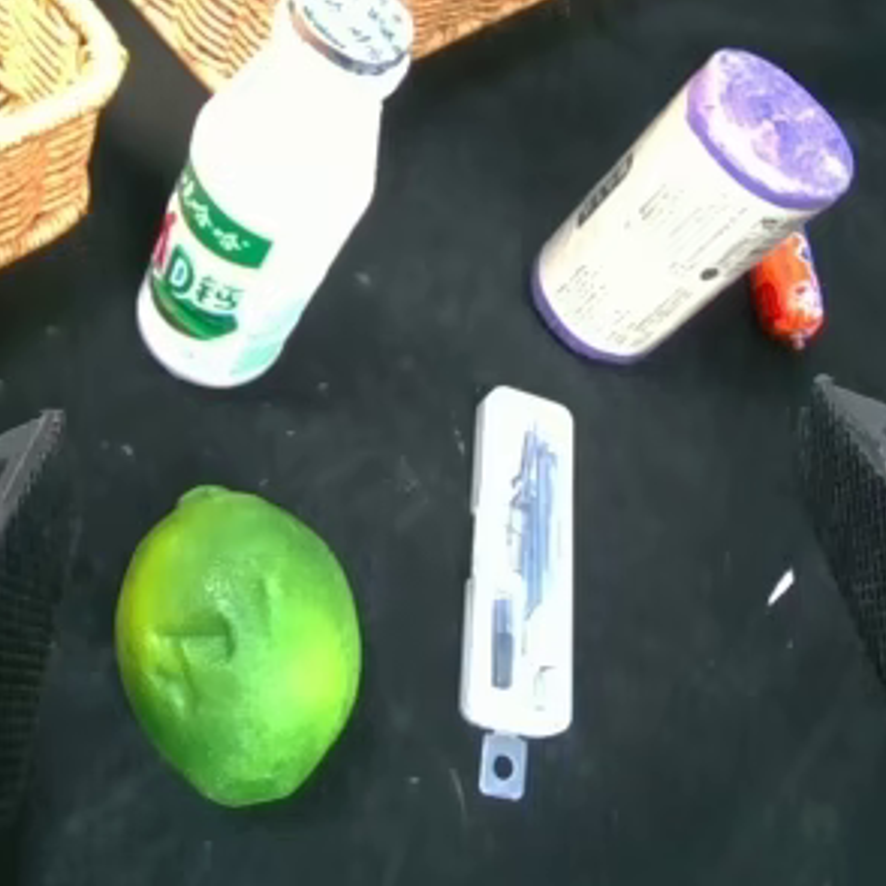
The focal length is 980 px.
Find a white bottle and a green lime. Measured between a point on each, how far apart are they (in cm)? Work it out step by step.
White bottle: at (248, 194), depth: about 25.2 cm
Green lime: at (239, 649), depth: about 24.0 cm
Difference in the image plane: about 11.6 cm
Depth difference = 25.2 - 24.0 = 1.2 cm
Total distance = sqrt(difference in the image plane^2 + depth difference^2) = sqrt(11.6^2 + 1.2^2) = 11.7 cm
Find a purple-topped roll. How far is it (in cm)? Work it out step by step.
Position in the image: (685, 203)
Edge pixels: (562, 339), (807, 94)
Size in pixels = sqrt((807 - 562)^2 + (339 - 94)^2) = 346 px
Actual size: about 12.3 cm
Distance = focal length * actual size / size in pixels = 980 * 12.3 / 346 = 34.8 cm
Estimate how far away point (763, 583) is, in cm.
39.3
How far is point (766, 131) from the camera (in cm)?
32.7
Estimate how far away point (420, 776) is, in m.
0.305
